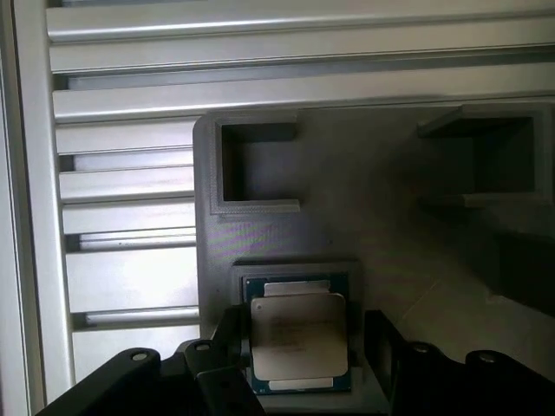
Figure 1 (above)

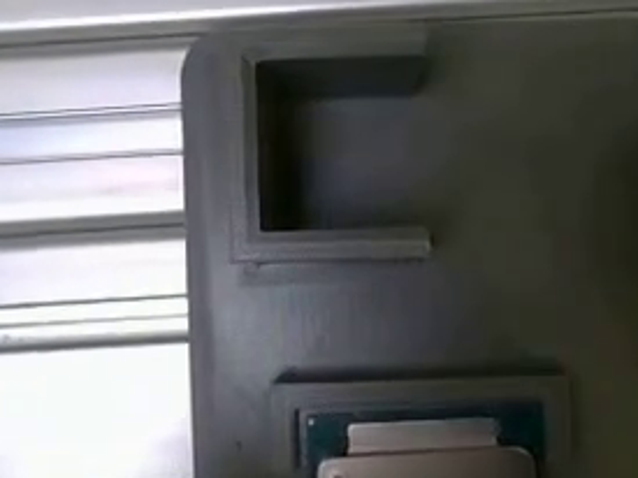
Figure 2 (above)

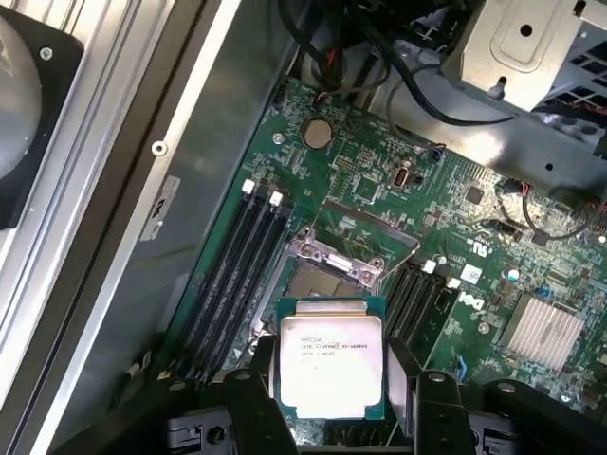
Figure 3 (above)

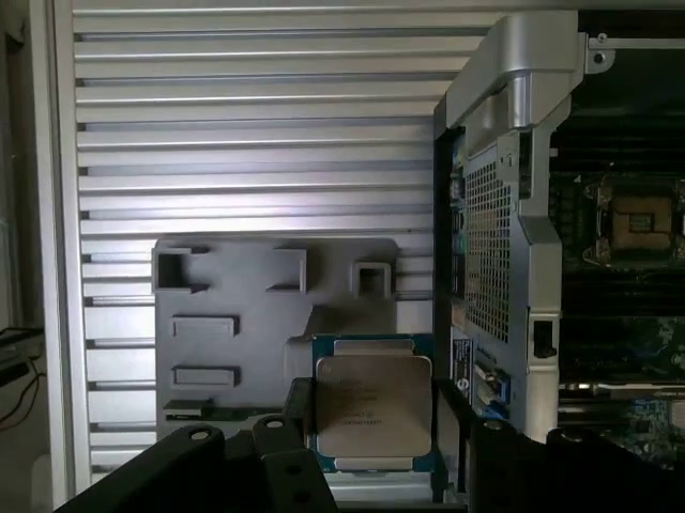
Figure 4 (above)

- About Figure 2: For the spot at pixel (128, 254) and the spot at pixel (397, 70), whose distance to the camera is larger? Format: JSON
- {"value": "spot at pixel (128, 254)"}
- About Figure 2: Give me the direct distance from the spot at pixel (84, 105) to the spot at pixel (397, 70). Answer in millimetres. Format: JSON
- {"value_mm": 71}
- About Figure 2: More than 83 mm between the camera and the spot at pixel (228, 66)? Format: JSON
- {"value": true}
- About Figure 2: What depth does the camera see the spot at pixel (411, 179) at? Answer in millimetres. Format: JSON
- {"value_mm": 185}
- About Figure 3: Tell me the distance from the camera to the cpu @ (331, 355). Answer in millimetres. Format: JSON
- {"value_mm": 135}
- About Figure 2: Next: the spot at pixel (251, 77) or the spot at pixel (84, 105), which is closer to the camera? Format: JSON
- {"value": "spot at pixel (251, 77)"}
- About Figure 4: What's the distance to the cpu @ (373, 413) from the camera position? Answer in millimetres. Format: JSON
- {"value_mm": 139}
